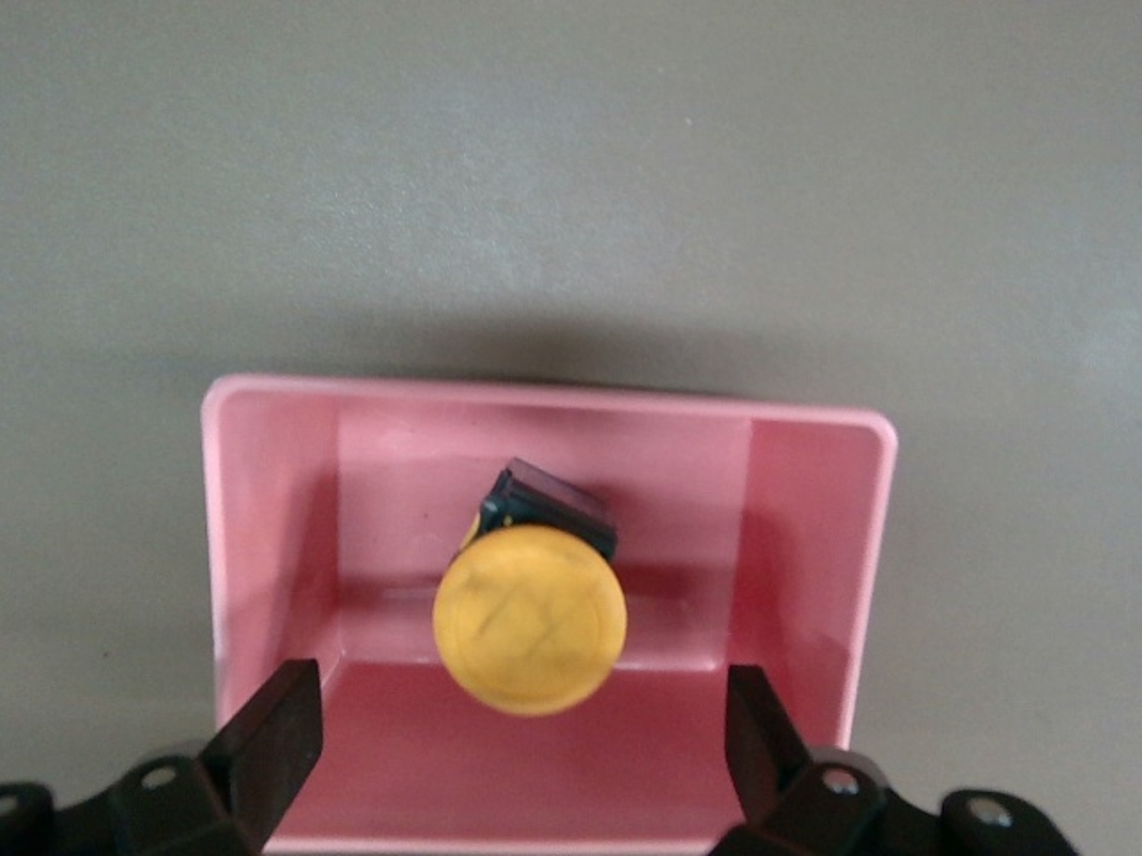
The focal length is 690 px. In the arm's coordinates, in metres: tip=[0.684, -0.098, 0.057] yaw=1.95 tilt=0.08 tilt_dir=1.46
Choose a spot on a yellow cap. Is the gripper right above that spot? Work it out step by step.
Yellow cap: pixel (529, 610)
Where the gripper would land: (527, 592)
Offset right in the image ≈ 0.000 m
Offset up in the image ≈ 0.029 m, after correcting for the viewing angle (in raw pixels, the point is below the landing spot)
Image right, in the arm's axes = (cos(yaw), sin(yaw)) = (cos(1.95), sin(1.95)) = (-0.370, 0.929)
Image up, in the arm's axes = (-sin(yaw), cos(yaw)) = (-0.929, -0.370)
Move = offset right × image right + offset up × image up = 0.000 × (-0.370, 0.929) + 0.029 × (-0.929, -0.370) = (-0.027, -0.011) m
New position = tip + move = (0.684, -0.098) + (-0.027, -0.011) = (0.657, -0.109) m
Length of the move = √((-0.027)² + (-0.011)²) = 0.029 m
Lined up (within 0.02 m)? 0.029 ≥ 0.02, so no
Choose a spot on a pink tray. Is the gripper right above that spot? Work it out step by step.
Pink tray: pixel (347, 485)
Where the gripper would land: (527, 592)
Offset right in the image ≈ -0.053 m
Offset up in the image ≈ 0.037 m
Image right, in the arm's axes = (cos(yaw), sin(yaw)) = (cos(1.95), sin(1.95)) = (-0.370, 0.929)
Image up, in the arm's axes = (-sin(yaw), cos(yaw)) = (-0.929, -0.370)
Move = offset right × image right + offset up × image up = -0.053 × (-0.370, 0.929) + 0.037 × (-0.929, -0.370) = (-0.015, -0.063) m
New position = tip + move = (0.684, -0.098) + (-0.015, -0.063) = (0.669, -0.161) m
Length of the move = √((-0.015)² + (-0.063)²) = 0.065 m
Lined up (within 0.02 m)? 0.065 ≥ 0.02, so no
